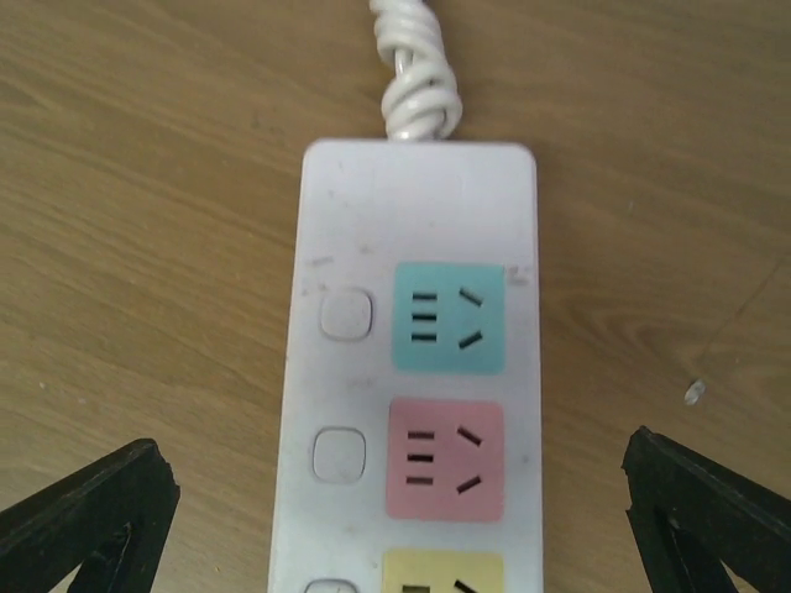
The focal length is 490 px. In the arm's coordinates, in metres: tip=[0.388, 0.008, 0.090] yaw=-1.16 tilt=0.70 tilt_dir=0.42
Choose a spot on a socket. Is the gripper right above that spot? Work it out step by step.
Socket: at (446, 445)
Where the gripper would land: (401, 449)
Offset right in the image ≈ 0.013 m
Offset up in the image ≈ 0.001 m
Image right, in the arm's axes = (cos(yaw), sin(yaw)) = (cos(-1.16), sin(-1.16)) = (0.399, -0.917)
Image up, in the arm's axes = (-sin(yaw), cos(yaw)) = (0.917, 0.399)
Move = offset right × image right + offset up × image up = 0.013 × (0.399, -0.917) + 0.001 × (0.917, 0.399) = (0.006, -0.012) m
Target = tip + move = (0.388, 0.008) + (0.006, -0.012) = (0.394, -0.004) m
Distance to move = √(0.006² + (-0.012)²) = 0.013 m
Lined up (within 0.02 m)? 0.013 < 0.02, so yes
